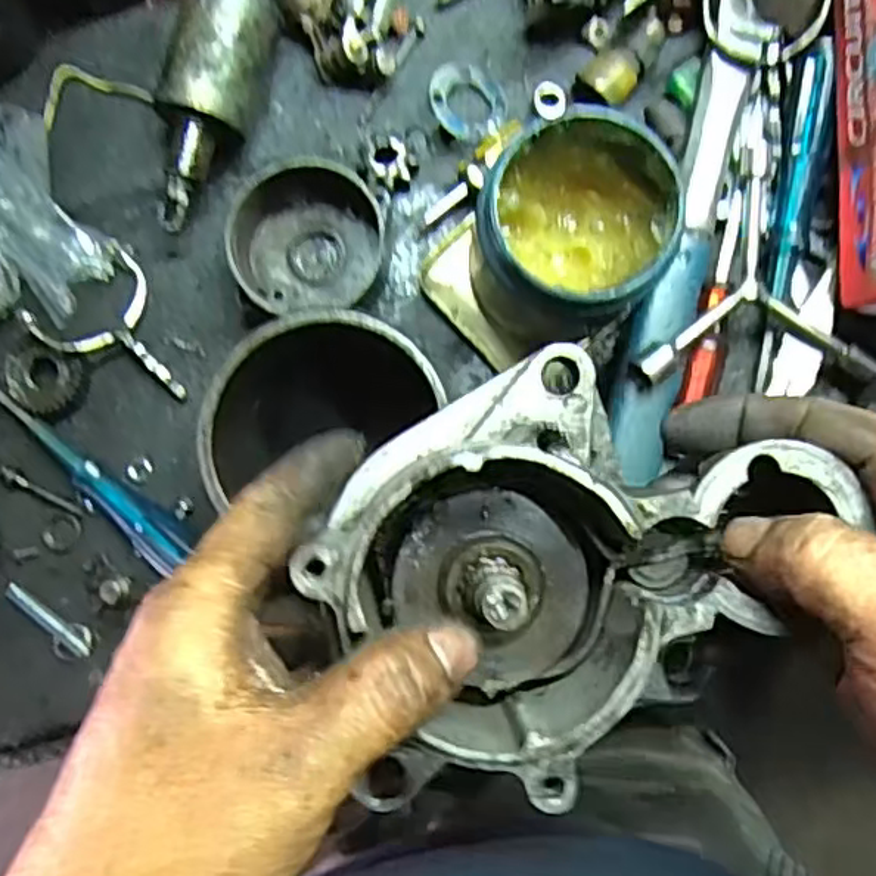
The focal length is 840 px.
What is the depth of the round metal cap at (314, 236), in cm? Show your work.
Edge pixels: (224, 236), (384, 236)
Real span ≈ 8.5 cm
Apparent span = 384 − 224 = 160 px
Depth = focal length × real span ÷ apparent span = 840 × 8.5 ÷ 160 = 44.6 cm
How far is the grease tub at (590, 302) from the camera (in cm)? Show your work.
Edge pixels: (576, 107), (576, 340)
Real span ≈ 11.5 cm
Apparent span = 340 − 107 = 233 px
Depth = focal length × real span ÷ apparent span = 840 × 11.5 ÷ 233 = 41.5 cm
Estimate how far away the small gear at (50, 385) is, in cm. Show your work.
Edge pixels: (2, 380), (88, 380)
Real span ≈ 4.8 cm
Apparent span = 88 − 2 = 86 px
Depth = focal length × real span ÷ apparent span = 840 × 4.8 ÷ 86 = 46.9 cm
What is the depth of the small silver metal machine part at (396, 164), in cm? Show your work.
Edge pixels: (391, 134), (391, 194)
Real span ≈ 3.3 cm
Apparent span = 194 − 134 = 60 px
Depth = focal length × real span ÷ apparent span = 840 × 3.3 ÷ 60 = 46.2 cm
